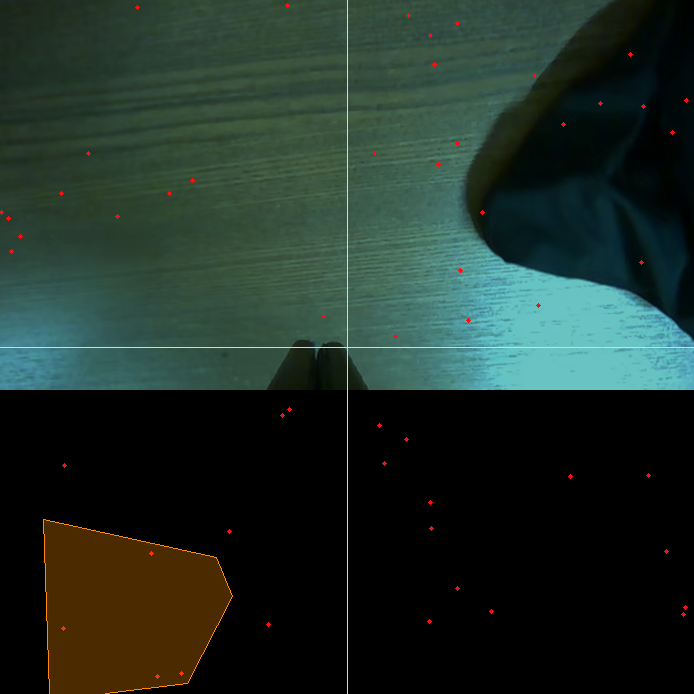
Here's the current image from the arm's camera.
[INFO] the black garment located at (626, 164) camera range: 20.2 centimetres.
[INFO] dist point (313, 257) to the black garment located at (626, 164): 15.3 centimetres.
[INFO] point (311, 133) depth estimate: 22.4 centimetres.
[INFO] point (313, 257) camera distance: 23.7 centimetres.
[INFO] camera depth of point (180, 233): 23.4 centimetres.
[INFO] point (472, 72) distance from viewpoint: 22.0 centimetres.
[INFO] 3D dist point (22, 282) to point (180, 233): 10.1 centimetres.
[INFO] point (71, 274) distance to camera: 23.8 centimetres.
